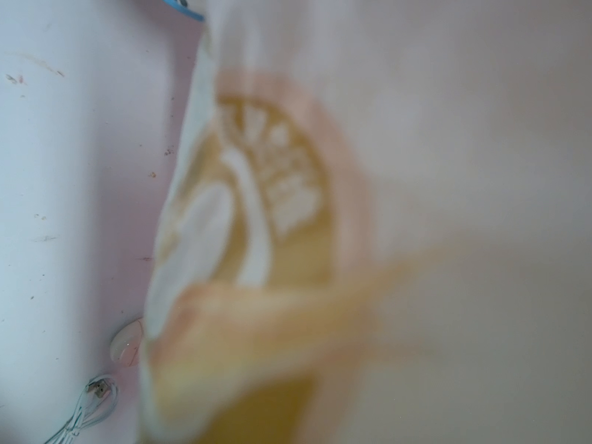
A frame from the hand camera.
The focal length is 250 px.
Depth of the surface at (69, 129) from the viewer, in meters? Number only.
0.136
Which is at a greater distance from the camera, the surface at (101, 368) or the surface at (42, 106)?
surface at (101, 368)
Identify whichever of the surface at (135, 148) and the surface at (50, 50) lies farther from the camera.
surface at (135, 148)
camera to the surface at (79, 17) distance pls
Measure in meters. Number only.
0.118
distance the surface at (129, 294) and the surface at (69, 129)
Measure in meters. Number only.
0.145
